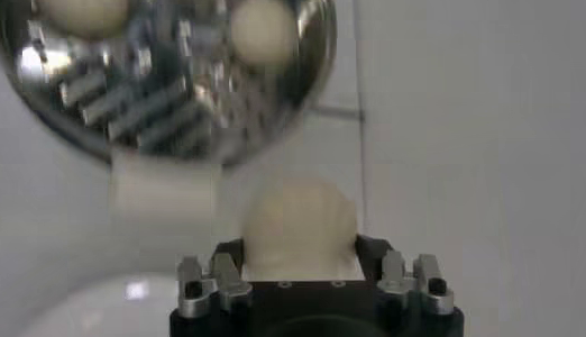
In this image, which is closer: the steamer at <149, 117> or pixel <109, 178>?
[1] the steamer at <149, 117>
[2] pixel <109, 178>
[1] the steamer at <149, 117>
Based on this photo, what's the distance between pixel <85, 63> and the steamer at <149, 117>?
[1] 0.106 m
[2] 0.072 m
[2] 0.072 m
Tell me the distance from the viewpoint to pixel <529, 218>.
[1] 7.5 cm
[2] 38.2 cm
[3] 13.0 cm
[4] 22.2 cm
[2] 38.2 cm
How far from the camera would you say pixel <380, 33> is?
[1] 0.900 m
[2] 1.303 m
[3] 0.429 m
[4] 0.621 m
[4] 0.621 m
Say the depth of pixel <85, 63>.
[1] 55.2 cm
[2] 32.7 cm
[2] 32.7 cm
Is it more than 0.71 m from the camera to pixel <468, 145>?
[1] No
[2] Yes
[1] No
